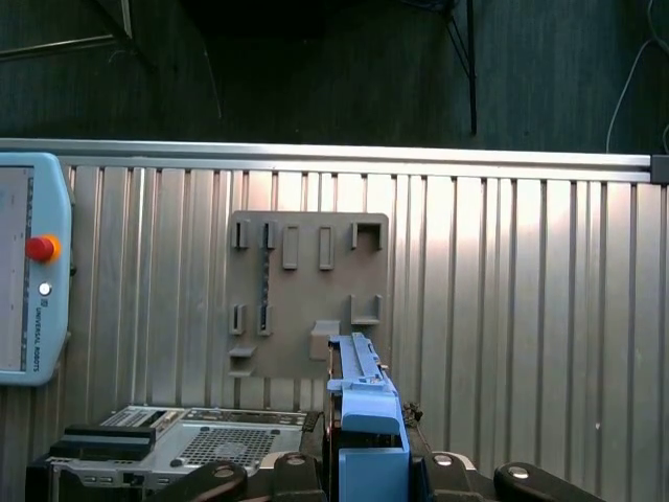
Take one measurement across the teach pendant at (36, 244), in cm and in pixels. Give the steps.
Actual size ≈ 29.0 cm
Edge pixels: (36, 153), (36, 385)
Size in the image = 385 − 153 = 232 px
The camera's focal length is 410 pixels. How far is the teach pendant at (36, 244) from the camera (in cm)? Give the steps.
Depth = focal length × actual size ÷ size in the image = 410 × 29.0 ÷ 232 = 51.2 cm
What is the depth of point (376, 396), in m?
0.13
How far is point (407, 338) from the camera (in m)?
0.54
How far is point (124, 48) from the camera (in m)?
1.26
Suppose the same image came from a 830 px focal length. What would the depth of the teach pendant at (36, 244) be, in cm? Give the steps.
Depth = focal length × actual size ÷ size in the image = 830 × 29.0 ÷ 232 = 103.8 cm
